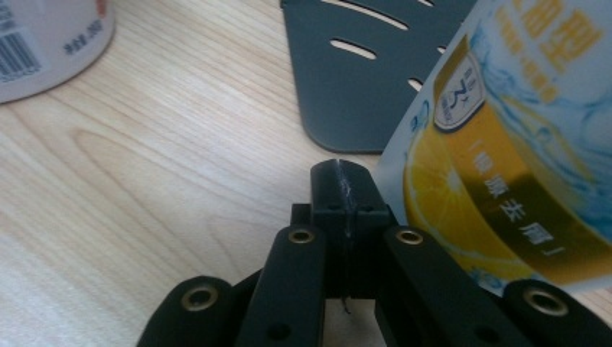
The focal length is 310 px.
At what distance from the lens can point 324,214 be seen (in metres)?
0.08

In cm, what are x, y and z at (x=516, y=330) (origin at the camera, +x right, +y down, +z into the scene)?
(3.2, 2.4, 4.7)

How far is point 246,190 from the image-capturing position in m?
0.11

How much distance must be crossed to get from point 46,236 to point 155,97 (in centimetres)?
6.2

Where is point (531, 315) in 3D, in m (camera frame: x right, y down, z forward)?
(0.039, 0.024, 0.053)

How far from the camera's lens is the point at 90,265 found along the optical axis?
9.1cm

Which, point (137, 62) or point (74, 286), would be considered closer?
point (74, 286)

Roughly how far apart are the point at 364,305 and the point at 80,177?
0.10 metres

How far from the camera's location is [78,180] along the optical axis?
0.338ft

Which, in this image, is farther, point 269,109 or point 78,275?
point 269,109

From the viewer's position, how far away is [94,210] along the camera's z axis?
0.324ft

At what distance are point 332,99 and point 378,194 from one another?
72 millimetres

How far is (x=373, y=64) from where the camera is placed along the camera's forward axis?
0.539 ft

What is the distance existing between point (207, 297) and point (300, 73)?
11.5 centimetres

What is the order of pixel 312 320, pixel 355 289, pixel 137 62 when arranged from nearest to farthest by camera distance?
pixel 312 320 < pixel 355 289 < pixel 137 62

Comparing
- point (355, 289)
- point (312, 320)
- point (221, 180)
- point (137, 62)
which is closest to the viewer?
point (312, 320)

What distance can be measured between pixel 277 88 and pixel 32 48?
0.288 ft

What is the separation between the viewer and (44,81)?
0.11 metres

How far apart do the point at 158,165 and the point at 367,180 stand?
73 mm

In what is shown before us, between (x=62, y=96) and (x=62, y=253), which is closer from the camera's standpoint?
(x=62, y=253)

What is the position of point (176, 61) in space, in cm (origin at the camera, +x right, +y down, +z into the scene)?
(-5.7, -5.0, 13.9)

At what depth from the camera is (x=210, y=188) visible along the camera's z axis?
0.11m

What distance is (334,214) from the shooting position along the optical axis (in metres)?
0.08
